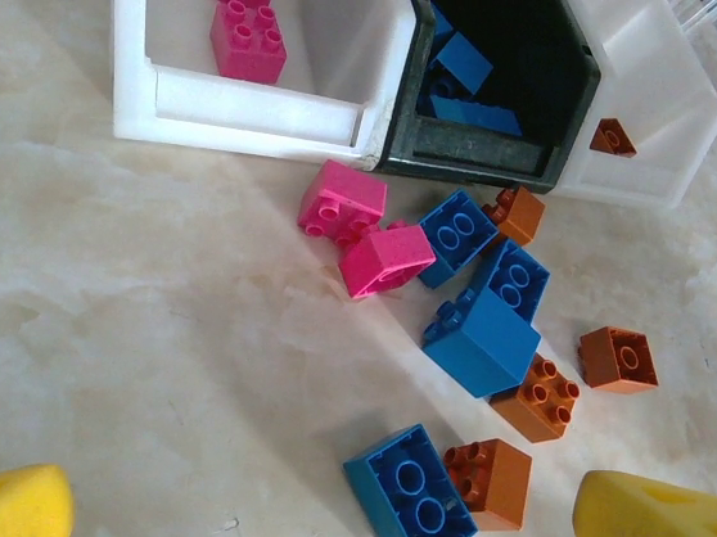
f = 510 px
Suppose this photo were printed on window glass so it reads correctly from indoors. Seen from indoors, is the orange brick at (614, 356) to the right or left of the blue lego at (420, 518)? right
Which half of the photo would you search to find the orange lego at (488, 472), right or left? right
Which side of the orange brick at (614, 356) would you tap to send it toward the middle of the picture, left or right? right
For a person standing where the camera is and facing the same way, which hand, left or right, is farther from the orange lego at (488, 472)? left
